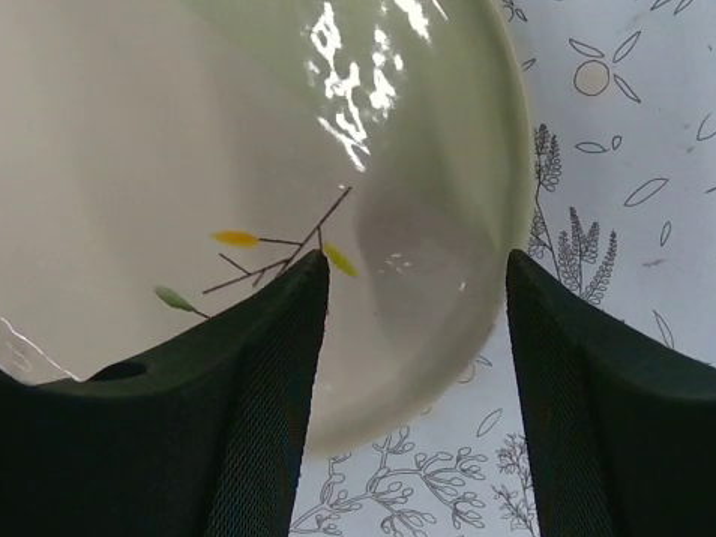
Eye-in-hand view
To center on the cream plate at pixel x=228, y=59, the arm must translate left.
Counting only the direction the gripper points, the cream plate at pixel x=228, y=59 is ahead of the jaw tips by 5.1 cm.
